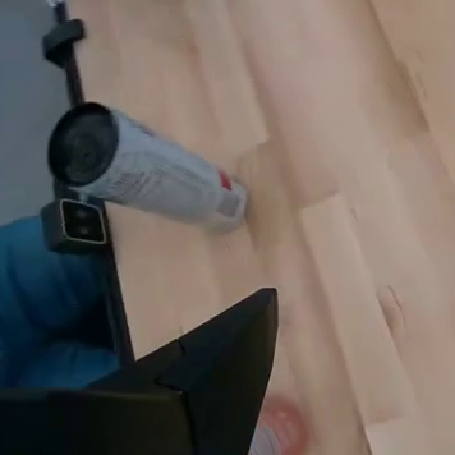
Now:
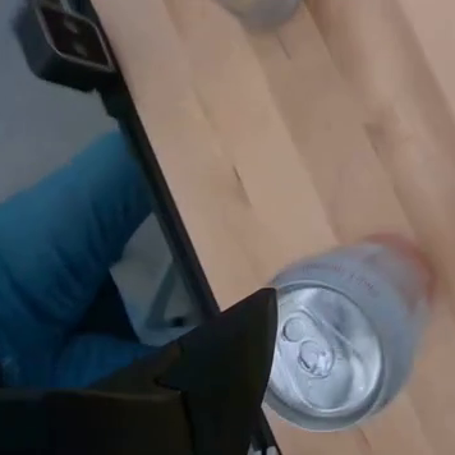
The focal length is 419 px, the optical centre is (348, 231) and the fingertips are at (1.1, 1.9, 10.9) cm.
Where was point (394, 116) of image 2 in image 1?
[296, 311]
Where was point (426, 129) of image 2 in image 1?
[315, 324]
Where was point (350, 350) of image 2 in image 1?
out of view
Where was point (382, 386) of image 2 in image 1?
out of view
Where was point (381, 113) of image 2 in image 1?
[288, 308]
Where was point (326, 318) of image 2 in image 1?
out of view
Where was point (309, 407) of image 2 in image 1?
out of view
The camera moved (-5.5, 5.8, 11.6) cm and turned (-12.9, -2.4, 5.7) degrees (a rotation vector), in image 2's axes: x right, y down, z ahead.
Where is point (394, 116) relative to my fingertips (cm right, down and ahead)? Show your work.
In image 1: (296, 311)
Lens distortion: small
Corrected for the turn = (296, 311) rotated by (12.9, 2.4, -5.7) degrees = (318, 219)
Parallax in y = 219 - 116 = 103 px
Pixels from centre = 219 - 231 = -12 px
Depth = (focal length * move down - pixels from centre * move ahead) / parallax = (419 * 5.8 - (-12) * 11.6) / 103 = (2430.2 - (-139.2)) / 103 = 2569.4 / 103 = 24.9 cm
Right of the camera = (x - centre x) * depth / focal length = (394 - 348) * 24.9 / 419 = 2.7 cm
Down from the camera = (y - centre y) * depth / focal length = (116 - 231) * 24.9 / 419 = -6.8 cm
From the fingertips = (right, down, depth) - fingertips = (2.7, -6.8, 24.9) - (1.1, 1.9, 10.9) = (1.6, -8.7, 14.0) cm
Would the fingertips close on that exact spot? no
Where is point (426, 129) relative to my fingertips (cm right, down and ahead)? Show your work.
In image 1: (315, 324)
Lens distortion: small
Corrected for the turn = (315, 324) rotated by (12.9, 2.4, -5.7) degrees = (338, 230)
Parallax in y = 230 - 129 = 101 px
Pixels from centre = 230 - 231 = -1 px
Depth = (focal length * move down - pixels from centre * move ahead) / parallax = (419 * 5.8 - (-1) * 11.6) / 101 = (2430.2 - (-11.6)) / 101 = 2441.8 / 101 = 24.2 cm
Right of the camera = (x - centre x) * depth / focal length = (426 - 348) * 24.2 / 419 = 4.5 cm
Down from the camera = (y - centre y) * depth / focal length = (129 - 231) * 24.2 / 419 = -5.9 cm
From the fingertips = (right, down, depth) - fingertips = (4.5, -5.9, 24.2) - (1.1, 1.9, 10.9) = (3.4, -7.8, 13.3) cm
Would the fingertips close on that exact spot? no
